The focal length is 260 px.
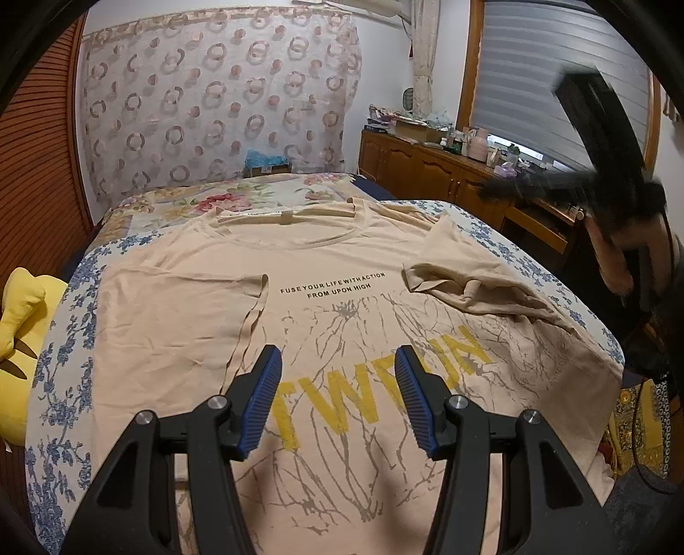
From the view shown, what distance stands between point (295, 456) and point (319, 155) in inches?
89.21

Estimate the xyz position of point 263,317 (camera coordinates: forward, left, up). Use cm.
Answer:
(20.9, 6.3, -2.8)

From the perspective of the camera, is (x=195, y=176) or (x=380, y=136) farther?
(x=380, y=136)

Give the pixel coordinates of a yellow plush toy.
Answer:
(22,325)

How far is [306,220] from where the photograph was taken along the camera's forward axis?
0.349m

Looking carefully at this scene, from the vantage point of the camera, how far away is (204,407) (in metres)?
0.069

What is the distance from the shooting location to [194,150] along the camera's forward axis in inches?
61.50

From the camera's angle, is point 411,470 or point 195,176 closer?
point 411,470

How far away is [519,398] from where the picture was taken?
0.152 m

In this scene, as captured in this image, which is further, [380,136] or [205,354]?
[380,136]

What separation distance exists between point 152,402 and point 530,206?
5.125 ft

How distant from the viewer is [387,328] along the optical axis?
0.212 metres

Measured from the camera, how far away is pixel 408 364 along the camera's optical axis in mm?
100

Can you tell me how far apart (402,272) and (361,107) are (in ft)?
7.490

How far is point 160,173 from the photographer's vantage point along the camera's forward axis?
1519 mm

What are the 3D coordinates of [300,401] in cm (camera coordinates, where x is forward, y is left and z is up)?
(15.4, 2.5, -7.5)

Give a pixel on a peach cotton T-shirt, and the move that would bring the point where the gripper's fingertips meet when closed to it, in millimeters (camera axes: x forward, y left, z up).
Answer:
[325,325], offset (78, 11, 2)

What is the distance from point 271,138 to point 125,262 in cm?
194.4

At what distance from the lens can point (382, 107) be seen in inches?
79.08
